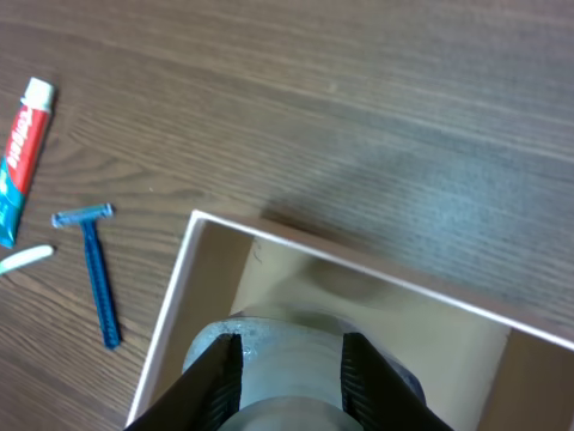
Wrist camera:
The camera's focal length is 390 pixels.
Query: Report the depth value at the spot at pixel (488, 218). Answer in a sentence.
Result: I'd estimate 254 mm.
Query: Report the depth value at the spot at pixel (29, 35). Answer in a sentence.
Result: I'd estimate 350 mm.
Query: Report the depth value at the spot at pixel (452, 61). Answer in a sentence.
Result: I'd estimate 263 mm.
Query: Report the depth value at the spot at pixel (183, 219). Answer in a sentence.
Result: I'd estimate 306 mm.
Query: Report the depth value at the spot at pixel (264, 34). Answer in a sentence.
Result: I'd estimate 298 mm.
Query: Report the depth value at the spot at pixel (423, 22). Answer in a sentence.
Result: I'd estimate 269 mm.
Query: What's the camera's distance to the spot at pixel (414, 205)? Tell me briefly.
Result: 265 mm, roughly.
